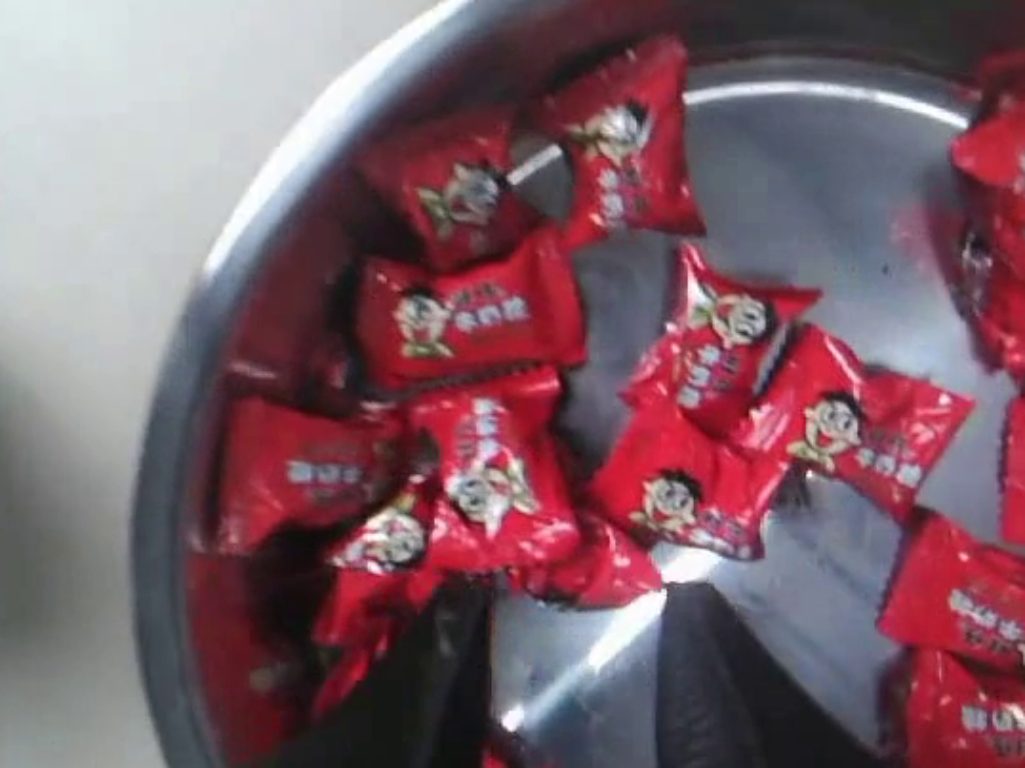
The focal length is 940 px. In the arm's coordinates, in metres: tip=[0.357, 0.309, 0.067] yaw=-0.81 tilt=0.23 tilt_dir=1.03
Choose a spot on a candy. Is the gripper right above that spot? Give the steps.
Candy: at (616, 121)
Where the gripper would land: (595, 510)
Offset right in the image ≈ 0.002 m
Offset up in the image ≈ 0.074 m
Image right, in the arm's axes = (cos(yaw), sin(yaw)) = (cos(-0.81), sin(-0.81)) = (0.689, -0.724)
Image up, in the arm's axes = (-sin(yaw), cos(yaw)) = (0.724, 0.689)
Move = offset right · image right + offset up · image up = 0.002 · (0.689, -0.724) + 0.074 · (0.724, 0.689) = (0.055, 0.050) m
New position = tip + move = (0.357, 0.309) + (0.055, 0.050) = (0.412, 0.359) m
Distance to move = √(0.055² + 0.050²) = 0.074 m
Lined up (within 0.02 m)? 0.074 ≥ 0.02, so no
